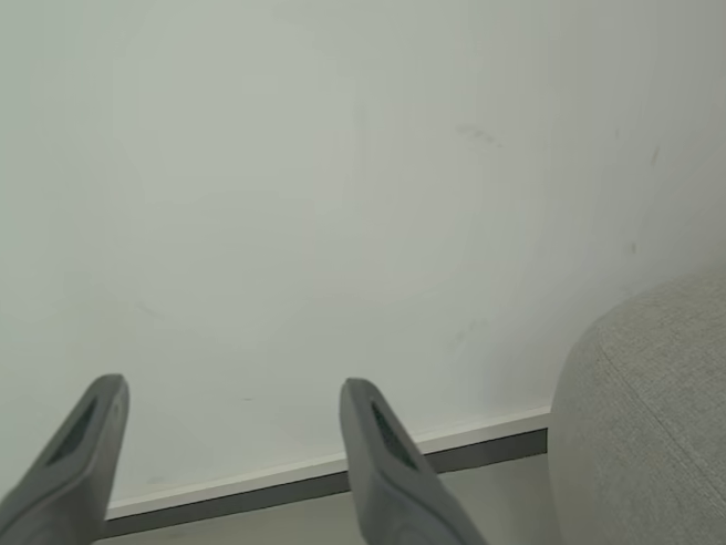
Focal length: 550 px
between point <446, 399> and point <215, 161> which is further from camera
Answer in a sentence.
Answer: Out of point <446, 399> and point <215, 161>, the one further from the camera is point <446, 399>.
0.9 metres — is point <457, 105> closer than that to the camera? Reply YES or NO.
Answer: YES
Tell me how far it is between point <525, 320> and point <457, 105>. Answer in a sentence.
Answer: In the real scene, point <525, 320> and point <457, 105> are separated by 0.258 metres, point to point.
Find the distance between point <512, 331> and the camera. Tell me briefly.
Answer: Along the camera's viewing axis, point <512, 331> is 0.689 metres out.
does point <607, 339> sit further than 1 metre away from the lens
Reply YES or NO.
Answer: NO
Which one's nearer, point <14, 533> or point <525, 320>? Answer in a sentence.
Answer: In this photo, of point <14, 533> and point <525, 320>, the one closer to the camera is point <14, 533>.
